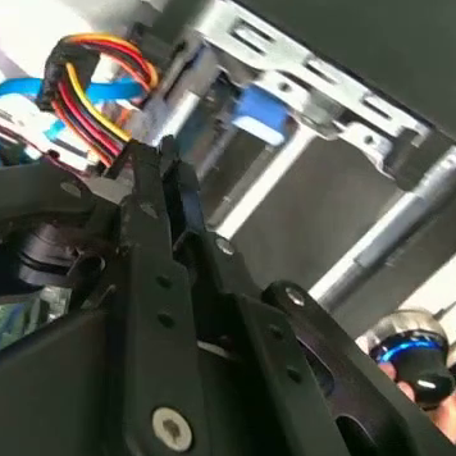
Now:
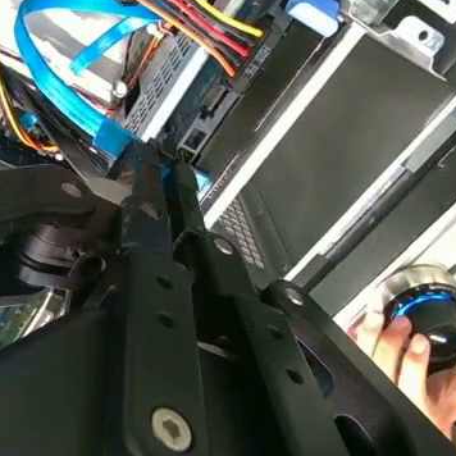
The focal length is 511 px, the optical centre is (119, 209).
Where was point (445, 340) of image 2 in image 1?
[430, 384]
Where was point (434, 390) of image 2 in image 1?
hidden
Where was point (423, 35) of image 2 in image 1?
[369, 140]
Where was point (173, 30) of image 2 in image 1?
[139, 107]
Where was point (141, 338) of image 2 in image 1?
on the gripper
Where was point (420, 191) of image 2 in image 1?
[371, 287]
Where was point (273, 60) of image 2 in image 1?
[228, 156]
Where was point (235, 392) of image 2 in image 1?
on the gripper
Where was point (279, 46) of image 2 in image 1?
[230, 146]
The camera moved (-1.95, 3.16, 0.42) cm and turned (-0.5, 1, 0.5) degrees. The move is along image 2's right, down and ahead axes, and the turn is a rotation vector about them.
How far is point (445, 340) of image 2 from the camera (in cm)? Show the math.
Match in image 1: (430, 384)
Lens distortion: too large to triangulate
Depth by eye ~ 39.7 cm
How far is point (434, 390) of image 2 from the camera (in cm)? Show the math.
Match in image 1: hidden, so can't triangulate
Depth by eye ~ 43.3 cm
